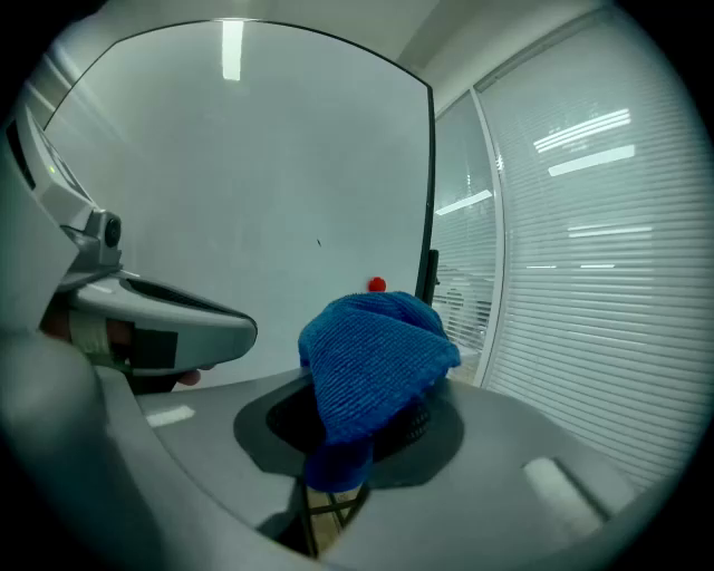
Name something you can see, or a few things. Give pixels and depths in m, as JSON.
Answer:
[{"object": "cloth", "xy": [374, 347], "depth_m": 0.066}]

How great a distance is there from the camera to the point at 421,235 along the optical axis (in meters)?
0.296

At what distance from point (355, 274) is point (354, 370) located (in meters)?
0.194

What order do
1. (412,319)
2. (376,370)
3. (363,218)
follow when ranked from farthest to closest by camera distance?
(363,218)
(412,319)
(376,370)

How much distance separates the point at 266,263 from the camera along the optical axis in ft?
0.666

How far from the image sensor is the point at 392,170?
0.265 meters

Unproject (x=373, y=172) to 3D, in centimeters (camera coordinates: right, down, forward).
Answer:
(2.6, -18.3, 25.2)

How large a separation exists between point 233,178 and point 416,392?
0.291 metres

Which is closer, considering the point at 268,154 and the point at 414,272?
the point at 268,154

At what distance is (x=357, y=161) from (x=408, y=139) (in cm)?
14.9

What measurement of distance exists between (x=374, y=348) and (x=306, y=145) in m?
0.289

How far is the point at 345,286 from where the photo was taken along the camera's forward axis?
246mm

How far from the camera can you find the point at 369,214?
0.837ft

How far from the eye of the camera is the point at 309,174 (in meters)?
0.215

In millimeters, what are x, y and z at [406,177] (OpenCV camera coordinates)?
(91, -193, 277)

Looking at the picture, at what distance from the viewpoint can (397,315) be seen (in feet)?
0.273

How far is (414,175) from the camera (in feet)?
0.931

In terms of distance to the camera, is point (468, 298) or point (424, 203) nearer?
point (424, 203)
